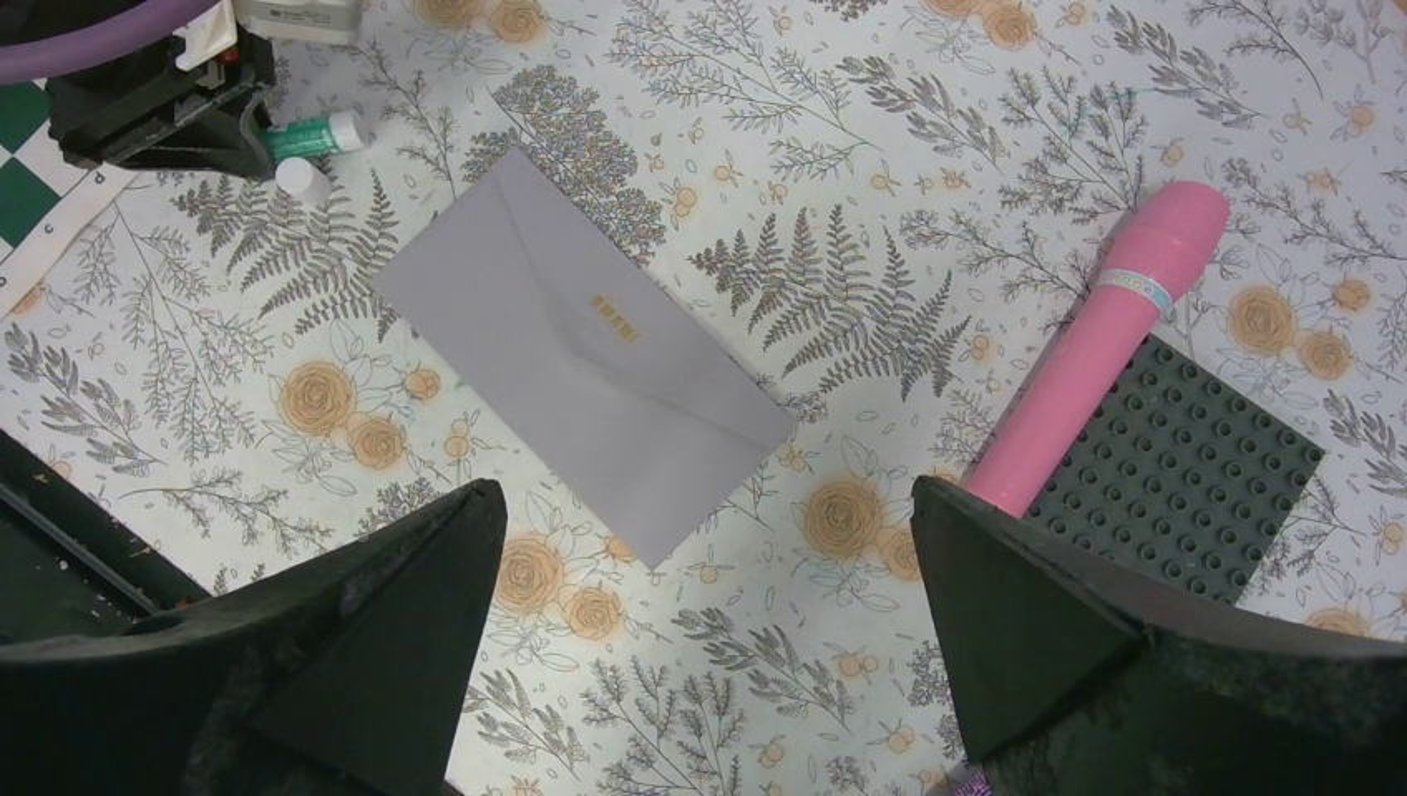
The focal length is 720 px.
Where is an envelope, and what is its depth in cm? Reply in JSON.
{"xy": [608, 380], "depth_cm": 38.9}
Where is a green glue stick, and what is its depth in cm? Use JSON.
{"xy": [334, 133], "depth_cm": 37.8}
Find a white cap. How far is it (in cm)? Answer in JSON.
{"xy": [306, 183], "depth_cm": 37.3}
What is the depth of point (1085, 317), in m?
0.371
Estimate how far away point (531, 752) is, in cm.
37.3
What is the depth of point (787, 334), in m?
0.394
